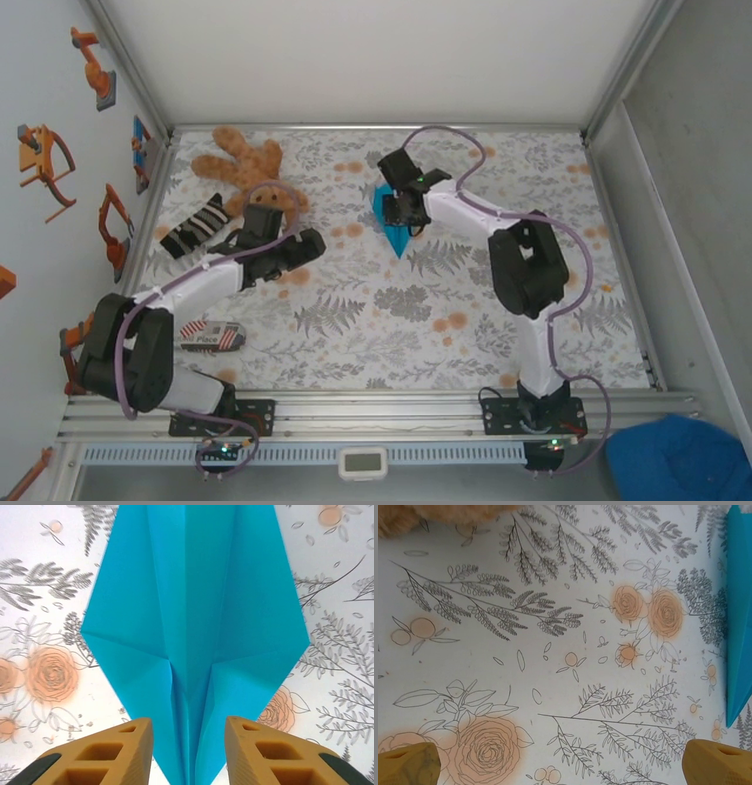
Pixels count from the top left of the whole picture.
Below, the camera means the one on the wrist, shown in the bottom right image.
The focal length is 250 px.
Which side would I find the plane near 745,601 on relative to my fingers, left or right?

The side of the gripper that the plane near 745,601 is on is the right.

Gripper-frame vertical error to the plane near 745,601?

The gripper's vertical error to the plane near 745,601, expressed in its own frame, is 2.3 cm up.

